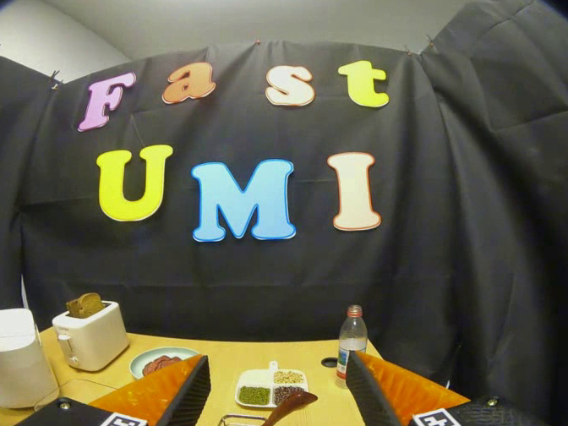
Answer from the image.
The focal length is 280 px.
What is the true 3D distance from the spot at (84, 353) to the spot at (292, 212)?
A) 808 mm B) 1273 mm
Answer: A)
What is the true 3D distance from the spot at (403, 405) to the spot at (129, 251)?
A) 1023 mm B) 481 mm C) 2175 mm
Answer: A)
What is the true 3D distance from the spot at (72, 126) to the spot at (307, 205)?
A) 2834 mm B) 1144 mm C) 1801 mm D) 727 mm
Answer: B)
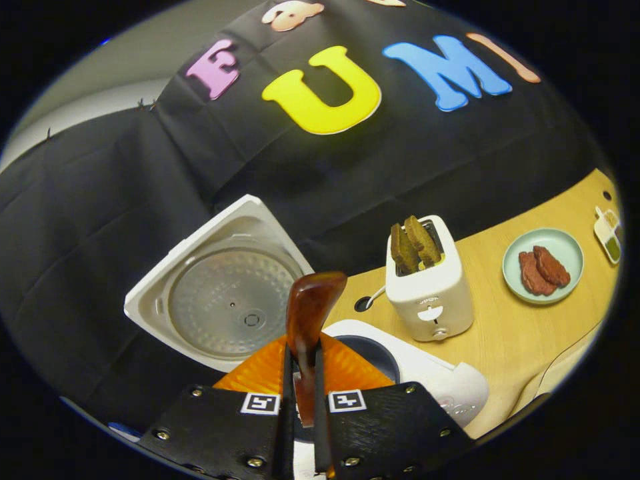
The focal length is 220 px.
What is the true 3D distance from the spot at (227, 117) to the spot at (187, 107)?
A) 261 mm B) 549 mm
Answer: A)
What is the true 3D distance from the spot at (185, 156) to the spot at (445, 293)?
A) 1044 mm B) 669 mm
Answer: A)
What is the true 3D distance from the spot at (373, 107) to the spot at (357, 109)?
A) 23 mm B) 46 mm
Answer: B)
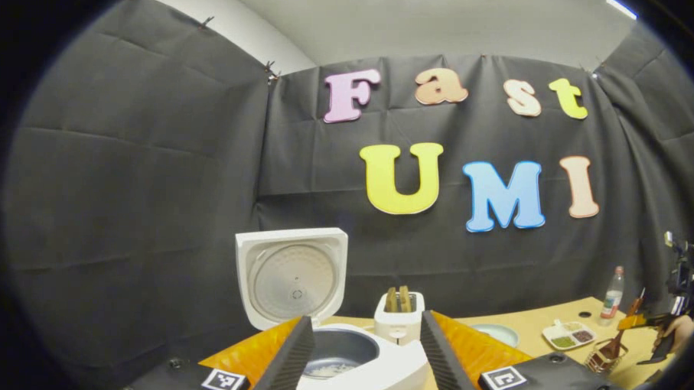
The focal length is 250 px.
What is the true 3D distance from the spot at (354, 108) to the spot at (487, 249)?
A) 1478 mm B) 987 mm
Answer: B)
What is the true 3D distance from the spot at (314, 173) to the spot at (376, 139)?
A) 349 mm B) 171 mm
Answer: A)
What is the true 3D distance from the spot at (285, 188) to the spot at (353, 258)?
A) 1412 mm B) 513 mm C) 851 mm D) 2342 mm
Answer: B)
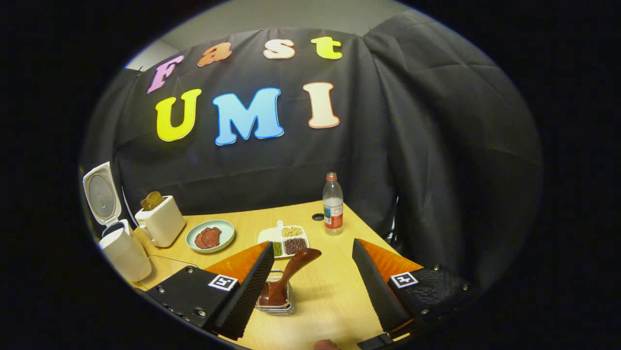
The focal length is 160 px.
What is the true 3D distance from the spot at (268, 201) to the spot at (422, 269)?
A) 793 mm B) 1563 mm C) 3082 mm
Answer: A)
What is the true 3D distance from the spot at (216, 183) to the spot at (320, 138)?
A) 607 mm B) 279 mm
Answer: A)
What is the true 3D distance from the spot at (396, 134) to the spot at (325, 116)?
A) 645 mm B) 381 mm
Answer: B)
